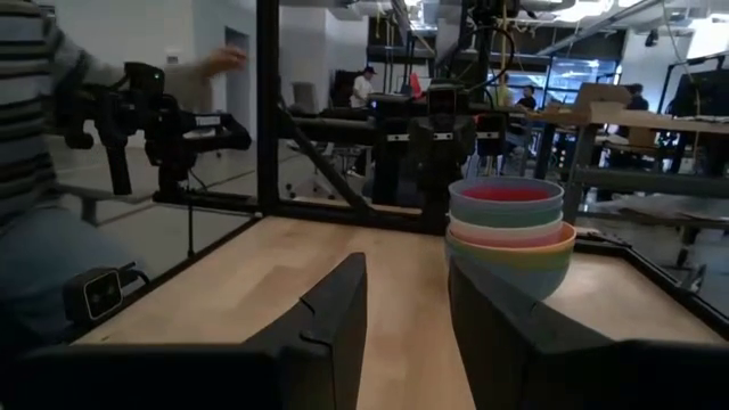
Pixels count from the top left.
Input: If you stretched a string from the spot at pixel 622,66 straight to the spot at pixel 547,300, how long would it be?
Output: approx. 6.03 m
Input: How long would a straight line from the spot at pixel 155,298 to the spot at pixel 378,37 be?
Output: approx. 5.60 m
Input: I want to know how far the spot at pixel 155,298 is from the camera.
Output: approx. 0.46 m
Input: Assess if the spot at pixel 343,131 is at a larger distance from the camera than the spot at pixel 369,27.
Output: no
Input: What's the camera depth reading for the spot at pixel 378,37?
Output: approx. 5.41 m
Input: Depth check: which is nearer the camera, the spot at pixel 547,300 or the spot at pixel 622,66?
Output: the spot at pixel 547,300
